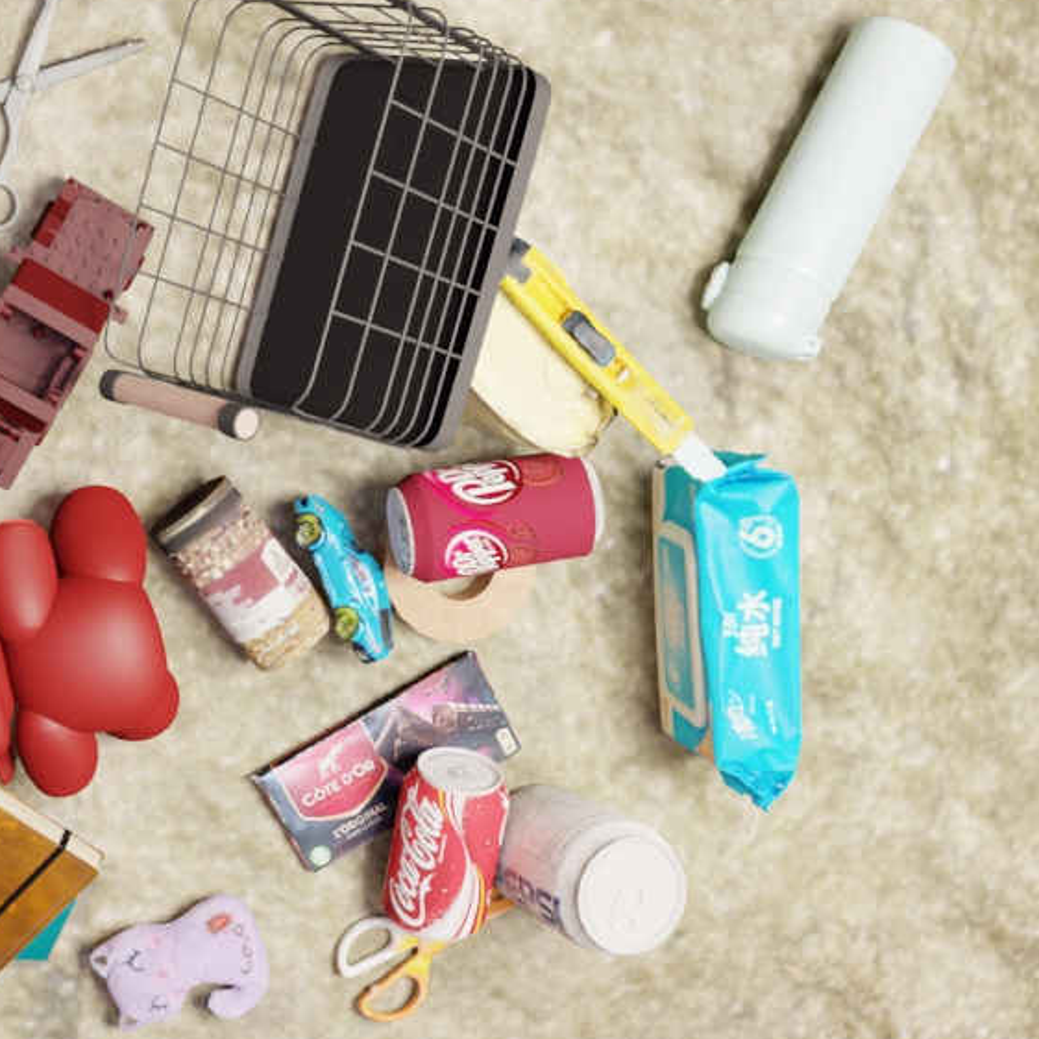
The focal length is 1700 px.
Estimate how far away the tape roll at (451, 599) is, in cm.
101.7
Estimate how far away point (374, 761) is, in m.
1.024
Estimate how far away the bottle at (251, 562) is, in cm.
97.6
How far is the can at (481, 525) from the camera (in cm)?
96.9
